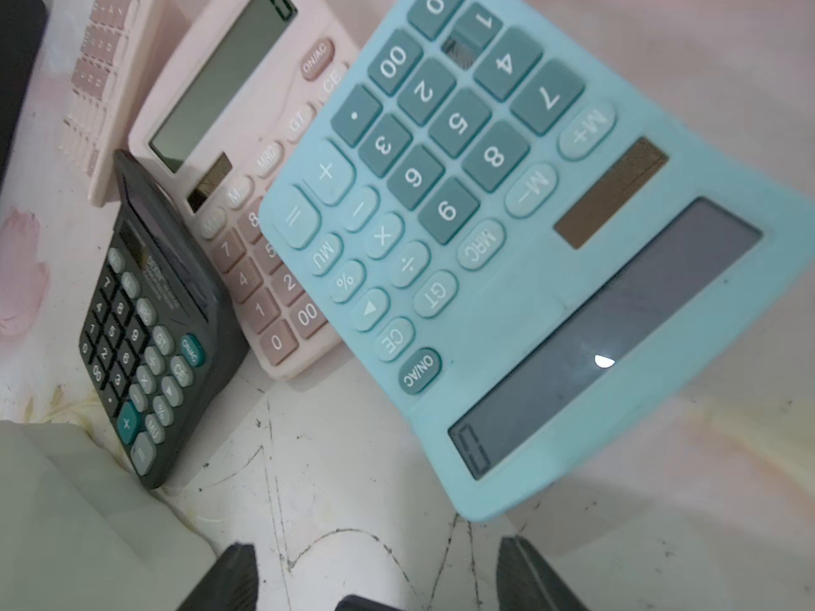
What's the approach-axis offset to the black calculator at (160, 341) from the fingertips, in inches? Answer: 5.3 inches.
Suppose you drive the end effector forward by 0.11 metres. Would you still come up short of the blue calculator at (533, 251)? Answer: No.
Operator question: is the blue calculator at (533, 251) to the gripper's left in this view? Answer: No.
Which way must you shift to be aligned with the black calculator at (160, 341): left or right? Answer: Left.
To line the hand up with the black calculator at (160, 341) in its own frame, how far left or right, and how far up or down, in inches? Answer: 4.5 inches to the left, 0.9 inches down.
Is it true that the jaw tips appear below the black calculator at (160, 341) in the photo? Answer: Yes.
